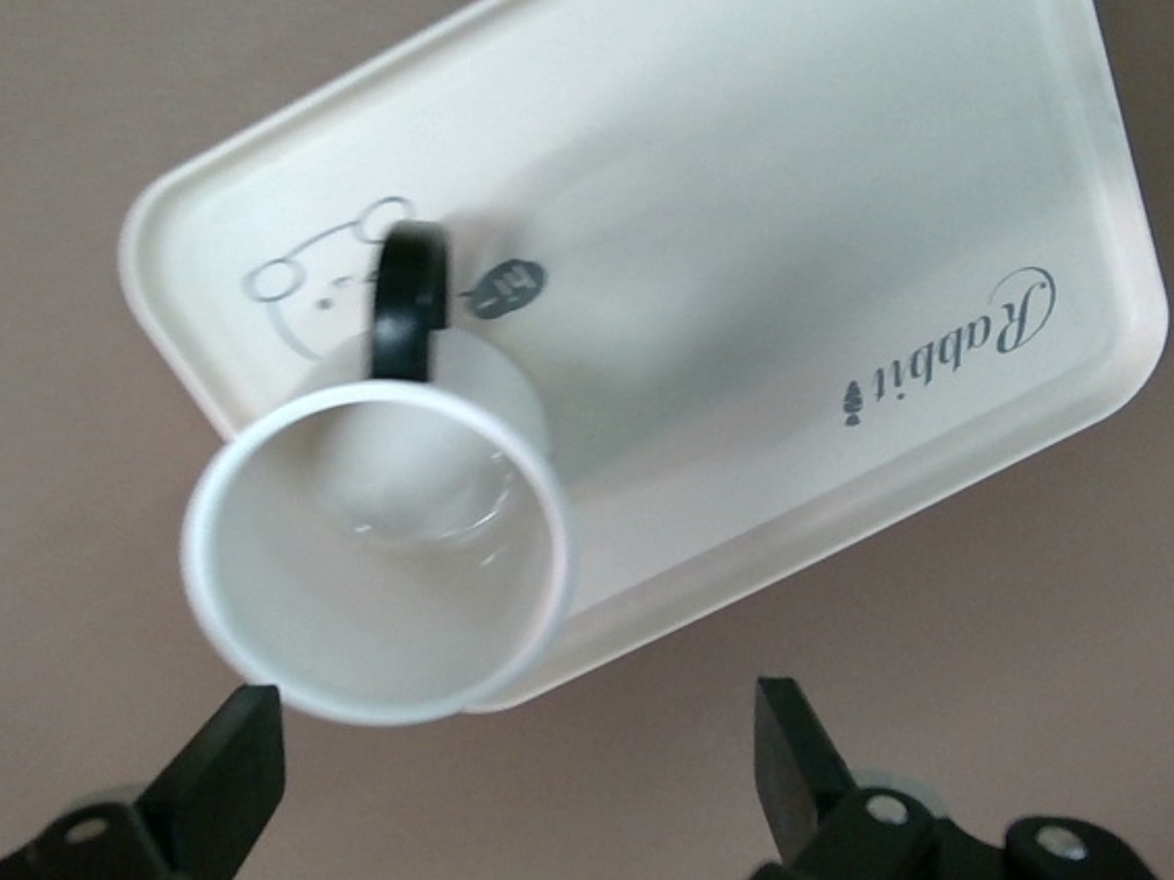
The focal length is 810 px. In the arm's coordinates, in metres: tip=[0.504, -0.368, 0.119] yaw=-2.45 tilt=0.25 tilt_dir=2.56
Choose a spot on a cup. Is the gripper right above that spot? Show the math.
Cup: at (375, 543)
Going straight down, the gripper lands at: (516, 454)
Offset right in the picture ≈ -0.051 m
Offset up in the picture ≈ -0.028 m
Picture right, in the arm's axes = (cos(yaw), sin(yaw)) = (cos(-2.45), sin(-2.45)) = (-0.770, -0.638)
Picture up, in the arm's axes = (-sin(yaw), cos(yaw)) = (0.638, -0.770)
Move = offset right × picture right + offset up × picture up = -0.051 × (-0.770, -0.638) + (-0.028) × (0.638, -0.770) = (0.021, 0.054) m
Target = tip + move = (0.504, -0.368) + (0.021, 0.054) = (0.525, -0.314) m
Length of the move = √(0.021² + 0.054²) = 0.058 m
Lined up (within 0.02 m)? 0.058 ≥ 0.02, so no
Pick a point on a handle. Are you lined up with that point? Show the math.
Handle: at (408, 288)
Going straight down, the gripper lands at: (516, 454)
Offset right in the picture ≈ -0.023 m
Offset up in the picture ≈ 0.074 m
Picture right, in the arm's axes = (cos(yaw), sin(yaw)) = (cos(-2.45), sin(-2.45)) = (-0.770, -0.638)
Picture up, in the arm's axes = (-sin(yaw), cos(yaw)) = (0.638, -0.770)
Move = offset right × picture right + offset up × picture up = -0.023 × (-0.770, -0.638) + 0.074 × (0.638, -0.770) = (0.065, -0.042) m
Target = tip + move = (0.504, -0.368) + (0.065, -0.042) = (0.569, -0.410) m
Length of the move = √(0.065² + (-0.042)²) = 0.077 m
Lined up (within 0.02 m)? 0.077 ≥ 0.02, so no
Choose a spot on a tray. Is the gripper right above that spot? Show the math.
Tray: at (777, 170)
Going straight down, the gripper lands at: (516, 454)
Offset right in the picture ≈ 0.090 m
Offset up in the picture ≈ 0.095 m
Picture right, in the arm's axes = (cos(yaw), sin(yaw)) = (cos(-2.45), sin(-2.45)) = (-0.770, -0.638)
Picture up, in the arm's axes = (-sin(yaw), cos(yaw)) = (0.638, -0.770)
Move = offset right × picture right + offset up × picture up = 0.090 × (-0.770, -0.638) + 0.095 × (0.638, -0.770) = (-0.009, -0.131) m
Target = tip + move = (0.504, -0.368) + (-0.009, -0.131) = (0.495, -0.499) m
Length of the move = √((-0.009)² + (-0.131)²) = 0.131 m
Lined up (within 0.02 m)? 0.131 ≥ 0.02, so no
